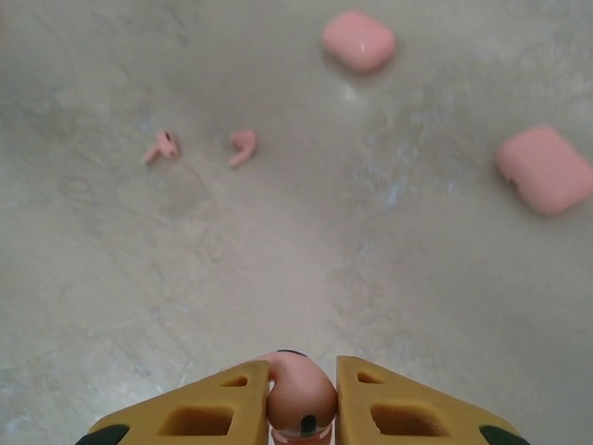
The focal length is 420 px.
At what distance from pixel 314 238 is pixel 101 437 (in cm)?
23.8

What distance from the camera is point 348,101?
341 millimetres

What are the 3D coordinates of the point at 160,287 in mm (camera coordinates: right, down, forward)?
(-97, 46, 297)

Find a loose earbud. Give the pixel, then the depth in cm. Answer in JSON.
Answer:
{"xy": [161, 146], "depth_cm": 33.8}

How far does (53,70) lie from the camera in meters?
0.420

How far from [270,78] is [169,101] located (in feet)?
0.306

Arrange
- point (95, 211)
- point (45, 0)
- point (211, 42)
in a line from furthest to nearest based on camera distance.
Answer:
point (45, 0) → point (211, 42) → point (95, 211)

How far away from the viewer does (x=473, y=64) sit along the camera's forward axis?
1.103 ft

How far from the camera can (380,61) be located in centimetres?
34.2

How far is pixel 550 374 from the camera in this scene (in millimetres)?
233

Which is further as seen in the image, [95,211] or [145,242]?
[95,211]

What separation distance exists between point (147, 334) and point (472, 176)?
0.828 feet

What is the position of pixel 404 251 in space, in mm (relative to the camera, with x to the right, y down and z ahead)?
(73, 20, 278)

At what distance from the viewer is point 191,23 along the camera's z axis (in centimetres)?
41.6

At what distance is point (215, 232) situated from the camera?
0.309 metres

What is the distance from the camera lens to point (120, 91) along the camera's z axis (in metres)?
0.391

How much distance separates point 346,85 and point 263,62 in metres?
0.082

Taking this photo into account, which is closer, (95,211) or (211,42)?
(95,211)
